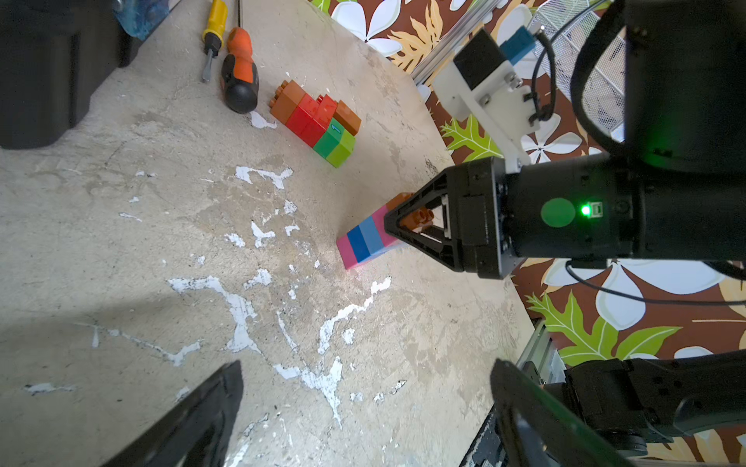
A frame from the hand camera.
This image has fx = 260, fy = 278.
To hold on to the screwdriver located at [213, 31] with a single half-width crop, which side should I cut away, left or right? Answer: Right.
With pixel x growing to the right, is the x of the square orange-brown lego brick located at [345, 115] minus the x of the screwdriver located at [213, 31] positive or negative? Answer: Positive.
